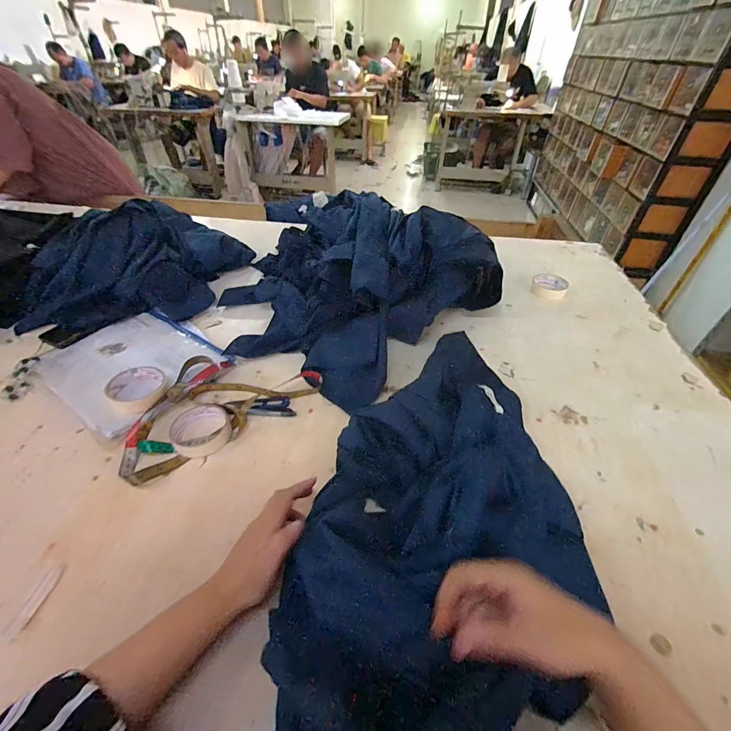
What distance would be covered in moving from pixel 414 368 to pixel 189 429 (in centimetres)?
39.4

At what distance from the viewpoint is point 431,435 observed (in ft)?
1.555

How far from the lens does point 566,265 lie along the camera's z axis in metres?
0.970

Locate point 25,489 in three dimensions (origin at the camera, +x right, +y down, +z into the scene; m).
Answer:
(-0.458, 0.167, 0.476)

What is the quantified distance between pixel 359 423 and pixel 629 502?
1.209 feet

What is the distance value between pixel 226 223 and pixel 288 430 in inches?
35.08

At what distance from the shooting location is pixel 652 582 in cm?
39.8

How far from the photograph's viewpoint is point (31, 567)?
401mm

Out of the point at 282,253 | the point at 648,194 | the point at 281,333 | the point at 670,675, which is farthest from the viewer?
the point at 648,194

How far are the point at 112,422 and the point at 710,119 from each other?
94.33 inches

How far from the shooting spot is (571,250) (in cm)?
104.8

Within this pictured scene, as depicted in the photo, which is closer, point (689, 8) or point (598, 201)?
point (689, 8)

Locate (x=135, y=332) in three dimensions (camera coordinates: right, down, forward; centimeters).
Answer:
(-45.4, -6.6, 70.0)

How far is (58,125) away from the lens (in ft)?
4.370

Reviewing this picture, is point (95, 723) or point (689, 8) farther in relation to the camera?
point (689, 8)

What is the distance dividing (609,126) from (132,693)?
3007mm

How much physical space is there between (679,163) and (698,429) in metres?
1.787

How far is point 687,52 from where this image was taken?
1.556 m

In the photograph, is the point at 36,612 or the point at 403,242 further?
the point at 403,242

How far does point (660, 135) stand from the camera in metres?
1.664

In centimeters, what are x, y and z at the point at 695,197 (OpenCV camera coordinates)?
(158.4, -80.5, 169.8)

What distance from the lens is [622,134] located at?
78.61 inches

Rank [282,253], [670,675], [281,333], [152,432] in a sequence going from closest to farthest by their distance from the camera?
[670,675] → [152,432] → [281,333] → [282,253]
